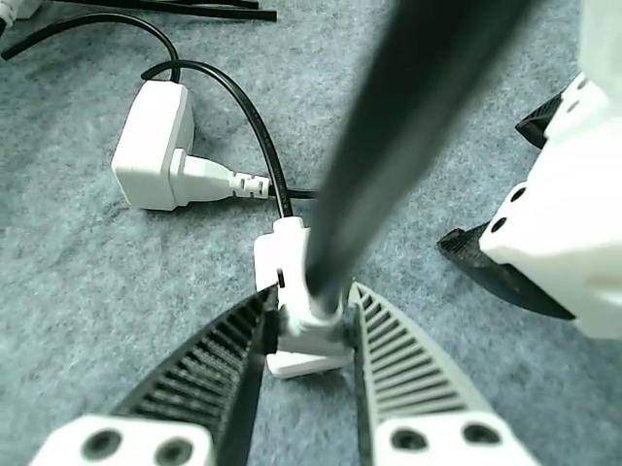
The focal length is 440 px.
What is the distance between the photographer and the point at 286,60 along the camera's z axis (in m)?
0.269

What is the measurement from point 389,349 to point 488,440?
29 mm

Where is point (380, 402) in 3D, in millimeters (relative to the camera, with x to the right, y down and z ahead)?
(13, 33, 86)

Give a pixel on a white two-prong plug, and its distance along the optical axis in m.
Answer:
(293,335), 0.132 m

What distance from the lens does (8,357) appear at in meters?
0.205

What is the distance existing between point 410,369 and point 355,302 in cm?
3.3

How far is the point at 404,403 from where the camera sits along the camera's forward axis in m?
0.085

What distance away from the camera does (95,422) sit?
7.5 cm

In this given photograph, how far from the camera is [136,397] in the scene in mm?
84

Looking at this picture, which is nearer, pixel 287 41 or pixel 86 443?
pixel 86 443

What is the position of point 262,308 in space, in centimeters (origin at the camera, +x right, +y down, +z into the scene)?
(-1.3, 2.1, 12.1)

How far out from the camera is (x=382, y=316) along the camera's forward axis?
0.112 metres

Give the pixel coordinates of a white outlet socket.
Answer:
[151,146]

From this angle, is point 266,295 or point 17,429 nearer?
point 266,295

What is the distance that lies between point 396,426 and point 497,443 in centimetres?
1.7

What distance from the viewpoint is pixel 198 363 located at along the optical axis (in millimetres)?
95

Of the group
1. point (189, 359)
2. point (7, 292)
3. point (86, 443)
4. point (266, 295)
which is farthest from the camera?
point (7, 292)

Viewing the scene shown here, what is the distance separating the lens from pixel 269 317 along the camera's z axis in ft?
0.393

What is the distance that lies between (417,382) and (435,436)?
0.017 metres
